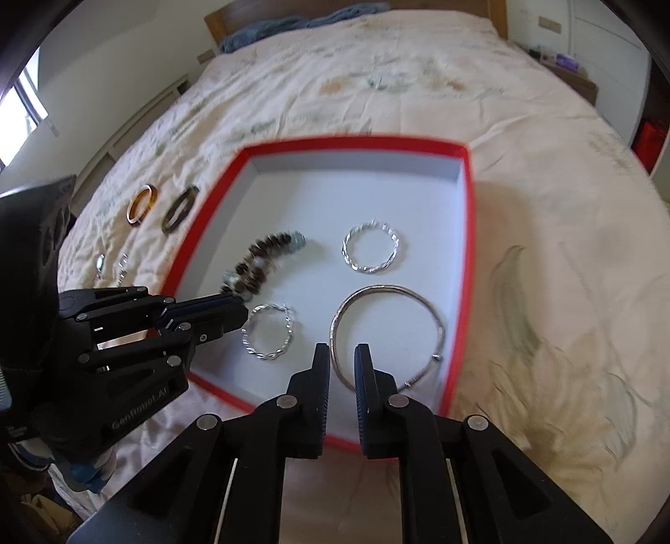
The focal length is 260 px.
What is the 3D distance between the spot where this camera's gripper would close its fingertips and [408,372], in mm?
41

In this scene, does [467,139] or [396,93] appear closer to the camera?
[467,139]

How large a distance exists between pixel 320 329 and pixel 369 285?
4.2 centimetres

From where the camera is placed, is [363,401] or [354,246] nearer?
[363,401]

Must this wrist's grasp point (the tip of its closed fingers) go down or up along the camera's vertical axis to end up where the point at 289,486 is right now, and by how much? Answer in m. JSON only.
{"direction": "down", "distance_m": 0.085}

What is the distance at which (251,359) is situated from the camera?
165 mm

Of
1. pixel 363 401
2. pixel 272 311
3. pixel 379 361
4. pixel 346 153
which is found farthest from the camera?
pixel 346 153

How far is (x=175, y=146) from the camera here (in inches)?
14.12

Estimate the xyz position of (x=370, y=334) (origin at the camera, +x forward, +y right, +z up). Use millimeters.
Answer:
(155, 18, -30)

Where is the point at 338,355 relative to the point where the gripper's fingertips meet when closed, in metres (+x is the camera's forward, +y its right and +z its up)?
(0.025, -0.002, -0.006)

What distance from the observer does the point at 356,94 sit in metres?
0.303

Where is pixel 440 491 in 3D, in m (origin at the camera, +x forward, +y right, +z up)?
(0.041, 0.022, -0.046)

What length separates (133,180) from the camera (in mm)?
402

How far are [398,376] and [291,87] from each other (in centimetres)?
52.6

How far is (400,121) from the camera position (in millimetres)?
235

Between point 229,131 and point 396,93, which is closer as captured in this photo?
point 396,93

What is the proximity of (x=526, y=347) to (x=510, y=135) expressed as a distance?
209 mm

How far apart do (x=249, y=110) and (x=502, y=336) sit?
511mm

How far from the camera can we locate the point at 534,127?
18.8cm

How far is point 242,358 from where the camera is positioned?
167 millimetres

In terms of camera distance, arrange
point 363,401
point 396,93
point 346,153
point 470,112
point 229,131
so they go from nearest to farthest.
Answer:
point 363,401 < point 346,153 < point 470,112 < point 396,93 < point 229,131

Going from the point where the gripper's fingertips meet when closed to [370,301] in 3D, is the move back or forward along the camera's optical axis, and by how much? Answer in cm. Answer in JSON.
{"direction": "forward", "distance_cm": 3.4}

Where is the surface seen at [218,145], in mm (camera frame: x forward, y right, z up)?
(326, -190, 217)

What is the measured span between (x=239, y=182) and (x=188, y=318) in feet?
0.501

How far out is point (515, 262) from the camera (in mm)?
143

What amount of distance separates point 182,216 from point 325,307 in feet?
0.742

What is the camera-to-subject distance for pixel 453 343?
115 mm
